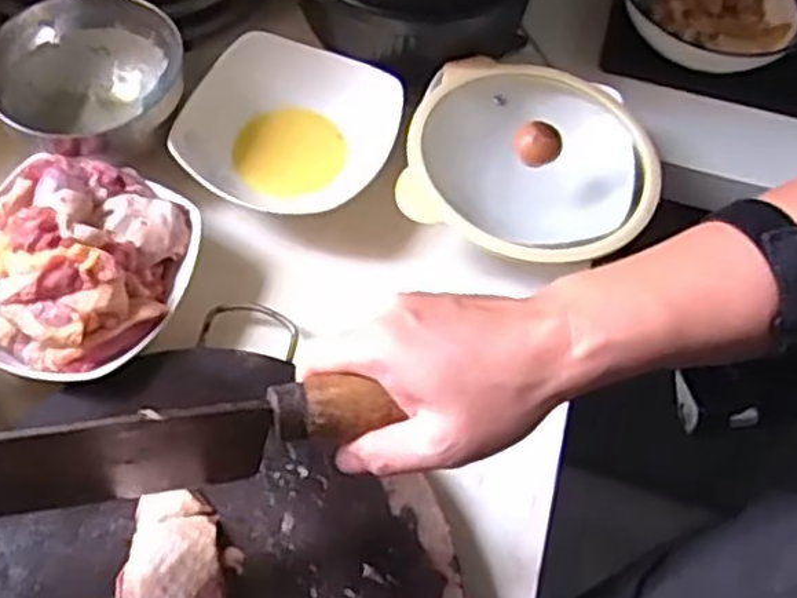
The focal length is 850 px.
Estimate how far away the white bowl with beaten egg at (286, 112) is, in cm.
70.5
